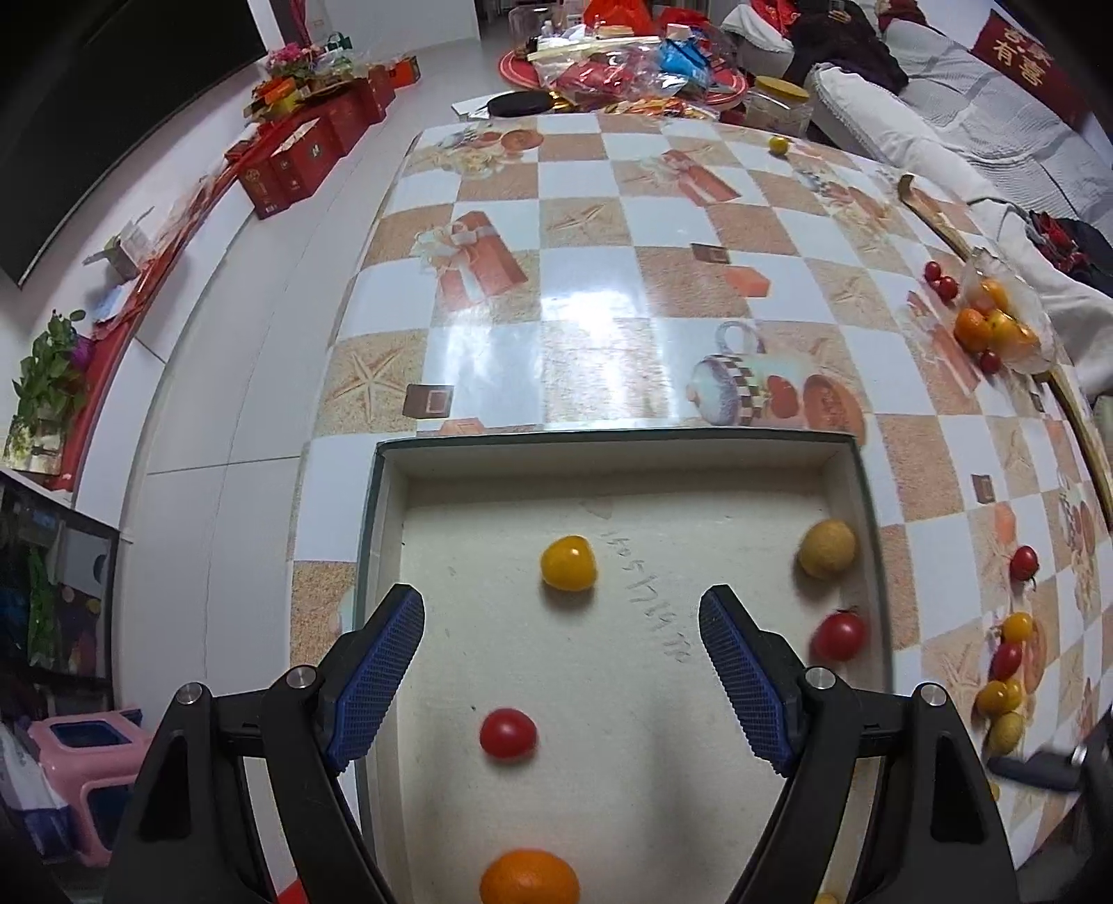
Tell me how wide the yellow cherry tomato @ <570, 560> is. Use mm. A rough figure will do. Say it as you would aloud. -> twenty-one millimetres
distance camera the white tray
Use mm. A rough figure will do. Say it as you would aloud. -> one hundred forty millimetres
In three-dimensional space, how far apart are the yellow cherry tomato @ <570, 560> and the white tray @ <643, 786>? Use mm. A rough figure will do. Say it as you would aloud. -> one hundred two millimetres
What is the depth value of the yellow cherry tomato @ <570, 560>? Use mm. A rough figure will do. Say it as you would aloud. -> one hundred fifty-eight millimetres
